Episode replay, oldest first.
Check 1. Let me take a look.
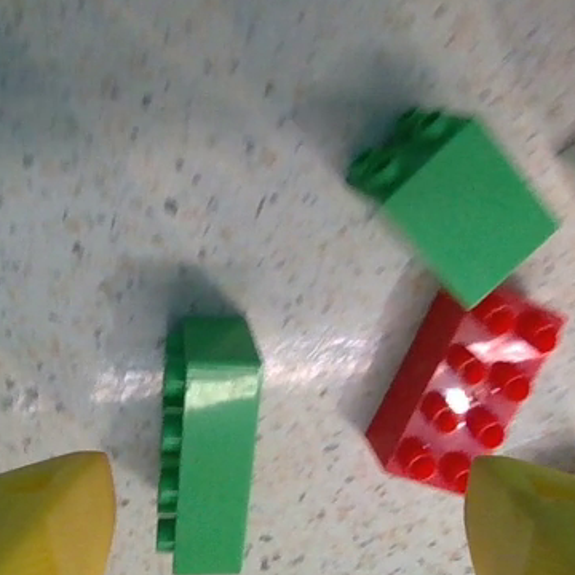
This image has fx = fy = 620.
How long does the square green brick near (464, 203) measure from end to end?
5.0 centimeters.
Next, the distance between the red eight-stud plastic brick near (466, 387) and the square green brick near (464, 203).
5.9 centimeters.
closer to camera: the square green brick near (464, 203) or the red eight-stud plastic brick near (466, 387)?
The square green brick.
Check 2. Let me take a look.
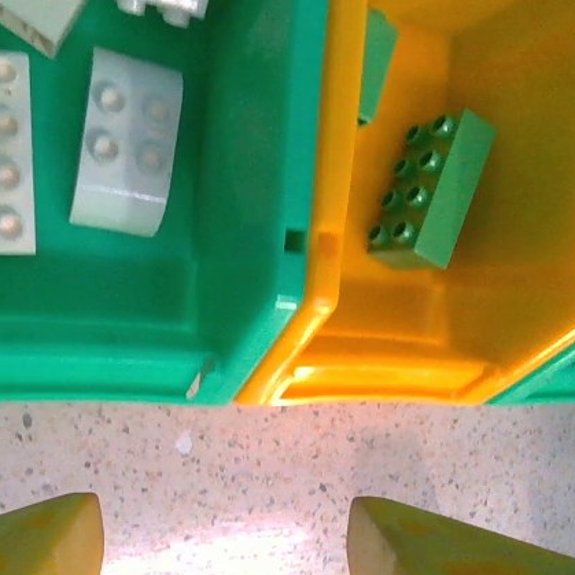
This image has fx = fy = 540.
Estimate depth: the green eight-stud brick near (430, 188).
21.7 centimeters.
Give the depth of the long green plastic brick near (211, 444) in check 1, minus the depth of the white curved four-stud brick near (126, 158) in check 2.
-2.6 centimeters.
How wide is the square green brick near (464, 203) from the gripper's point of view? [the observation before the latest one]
3.2 centimeters.
